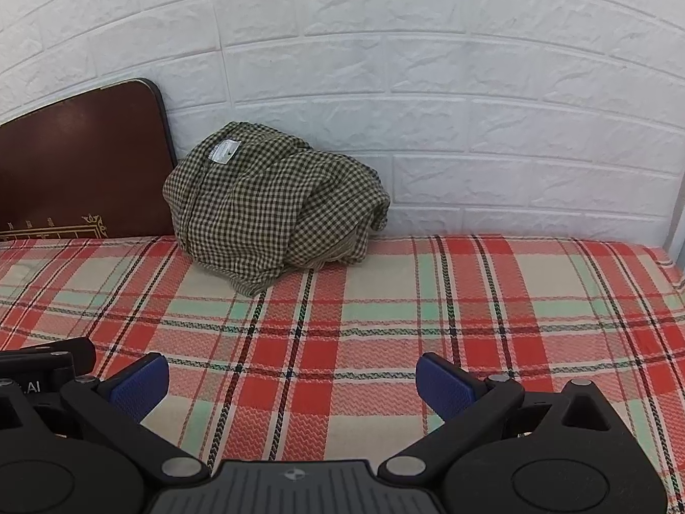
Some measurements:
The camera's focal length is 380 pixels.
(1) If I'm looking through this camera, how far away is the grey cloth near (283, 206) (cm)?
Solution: 39.7 centimeters or so.
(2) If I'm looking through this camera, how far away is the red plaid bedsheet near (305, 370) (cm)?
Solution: 34.5 centimeters or so.
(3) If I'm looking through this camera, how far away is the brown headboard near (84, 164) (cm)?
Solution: 53.8 centimeters or so.
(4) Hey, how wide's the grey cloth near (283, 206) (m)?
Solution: Maybe 0.234 meters.
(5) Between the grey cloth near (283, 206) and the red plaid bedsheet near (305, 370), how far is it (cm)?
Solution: Looks like 16.9 centimeters.
